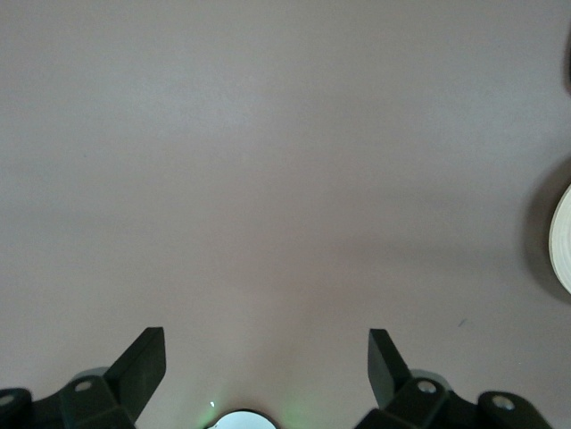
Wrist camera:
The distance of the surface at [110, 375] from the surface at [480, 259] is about 63.2cm.
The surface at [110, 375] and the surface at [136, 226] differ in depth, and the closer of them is the surface at [110, 375].
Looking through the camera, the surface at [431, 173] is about 57.9cm away.
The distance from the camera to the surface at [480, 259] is 60.6cm.
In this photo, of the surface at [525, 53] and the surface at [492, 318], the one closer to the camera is the surface at [525, 53].
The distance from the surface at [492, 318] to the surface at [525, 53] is 44.9cm.
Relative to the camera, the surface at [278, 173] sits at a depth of 59.5cm.
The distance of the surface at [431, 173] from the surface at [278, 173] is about 25.7cm.
